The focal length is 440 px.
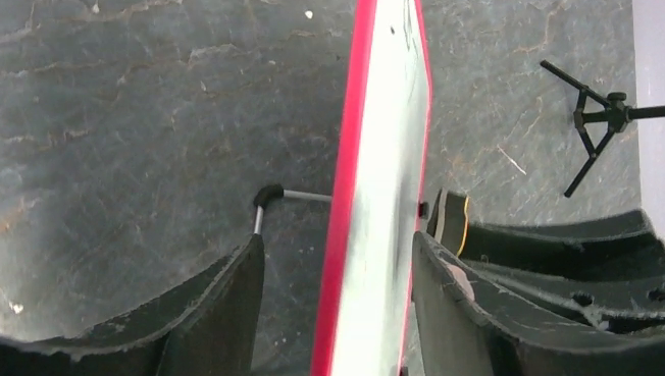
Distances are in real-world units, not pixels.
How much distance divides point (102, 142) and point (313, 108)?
0.160 metres

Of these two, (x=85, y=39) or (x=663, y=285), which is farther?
(x=85, y=39)

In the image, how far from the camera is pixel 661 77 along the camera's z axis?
0.723m

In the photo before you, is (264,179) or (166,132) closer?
(166,132)

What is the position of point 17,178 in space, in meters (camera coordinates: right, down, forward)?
(-0.182, -0.005, 0.256)

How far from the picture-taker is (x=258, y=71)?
33.7cm

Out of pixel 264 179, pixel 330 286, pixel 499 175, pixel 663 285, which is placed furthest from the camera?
pixel 499 175

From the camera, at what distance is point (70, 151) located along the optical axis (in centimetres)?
27.0

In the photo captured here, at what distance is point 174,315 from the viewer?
0.266 feet

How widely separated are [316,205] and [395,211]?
0.163 meters

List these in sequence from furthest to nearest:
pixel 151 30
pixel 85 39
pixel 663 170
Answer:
1. pixel 663 170
2. pixel 151 30
3. pixel 85 39

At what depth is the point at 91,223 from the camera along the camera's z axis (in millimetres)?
278

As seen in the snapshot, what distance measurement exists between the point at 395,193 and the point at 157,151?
0.174 meters

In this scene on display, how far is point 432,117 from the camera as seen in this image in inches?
17.55

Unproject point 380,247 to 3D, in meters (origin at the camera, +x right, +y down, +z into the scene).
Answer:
(0.021, 0.025, 0.189)

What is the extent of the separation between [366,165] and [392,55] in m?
0.055

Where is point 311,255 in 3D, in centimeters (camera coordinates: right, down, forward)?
(-1.7, 5.6, 37.1)

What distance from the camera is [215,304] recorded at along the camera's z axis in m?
0.088

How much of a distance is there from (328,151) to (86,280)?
0.202 metres

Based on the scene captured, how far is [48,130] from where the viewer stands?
0.263 m

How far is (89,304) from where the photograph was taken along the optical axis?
279mm

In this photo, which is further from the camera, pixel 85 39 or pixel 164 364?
pixel 85 39

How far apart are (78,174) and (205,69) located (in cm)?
10.9
